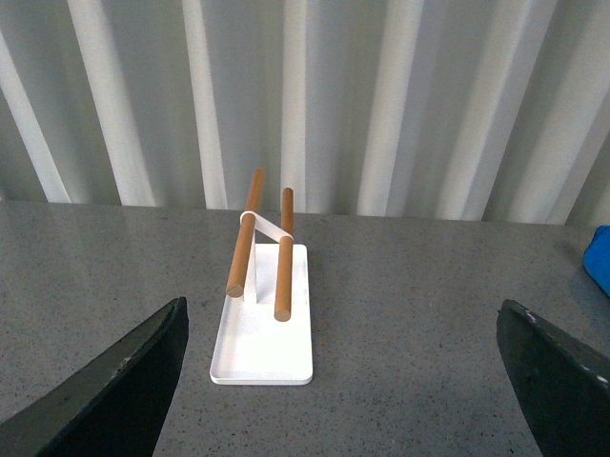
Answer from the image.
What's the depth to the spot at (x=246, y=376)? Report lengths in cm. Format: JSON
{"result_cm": 39.8}

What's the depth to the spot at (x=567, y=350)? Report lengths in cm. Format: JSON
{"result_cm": 7.7}

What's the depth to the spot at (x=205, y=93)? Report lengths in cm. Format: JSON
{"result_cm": 57.9}

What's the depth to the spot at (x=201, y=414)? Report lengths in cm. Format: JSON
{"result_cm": 36.1}

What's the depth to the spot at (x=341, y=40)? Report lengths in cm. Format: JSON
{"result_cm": 55.5}

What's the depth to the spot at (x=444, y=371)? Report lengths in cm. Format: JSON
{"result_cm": 41.7}

